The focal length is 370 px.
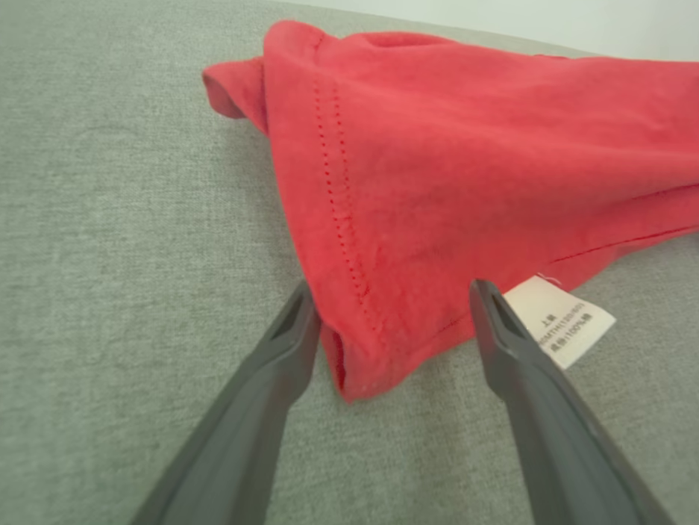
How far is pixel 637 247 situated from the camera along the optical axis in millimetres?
141

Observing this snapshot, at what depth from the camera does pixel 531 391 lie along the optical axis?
6.7 cm

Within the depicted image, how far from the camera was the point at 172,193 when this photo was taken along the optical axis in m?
0.138

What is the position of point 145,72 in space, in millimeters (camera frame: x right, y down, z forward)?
(-99, -93, 184)

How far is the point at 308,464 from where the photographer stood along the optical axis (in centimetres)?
9.6

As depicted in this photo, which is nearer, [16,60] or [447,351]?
[447,351]

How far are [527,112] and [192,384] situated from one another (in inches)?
5.77

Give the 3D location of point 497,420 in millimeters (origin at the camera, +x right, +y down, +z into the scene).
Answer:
(48, 52, 111)

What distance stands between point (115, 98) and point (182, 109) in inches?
1.14

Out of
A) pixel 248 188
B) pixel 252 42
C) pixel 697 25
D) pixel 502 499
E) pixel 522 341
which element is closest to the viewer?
pixel 522 341

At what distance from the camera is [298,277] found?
0.126 m

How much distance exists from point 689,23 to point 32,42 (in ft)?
3.256

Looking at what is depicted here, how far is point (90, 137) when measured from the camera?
14.9 cm

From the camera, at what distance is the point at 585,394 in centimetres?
12.0

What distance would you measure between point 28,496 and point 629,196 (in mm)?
206

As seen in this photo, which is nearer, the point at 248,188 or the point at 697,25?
the point at 248,188

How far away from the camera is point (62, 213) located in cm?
12.6

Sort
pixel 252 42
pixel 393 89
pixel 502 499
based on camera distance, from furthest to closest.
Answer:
pixel 252 42, pixel 393 89, pixel 502 499

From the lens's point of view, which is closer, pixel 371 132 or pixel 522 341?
pixel 522 341

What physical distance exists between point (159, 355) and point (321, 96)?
0.284 feet

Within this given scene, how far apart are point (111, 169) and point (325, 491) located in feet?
0.439

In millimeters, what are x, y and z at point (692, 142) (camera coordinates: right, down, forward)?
(155, -55, 145)

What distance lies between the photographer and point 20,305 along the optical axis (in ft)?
0.352
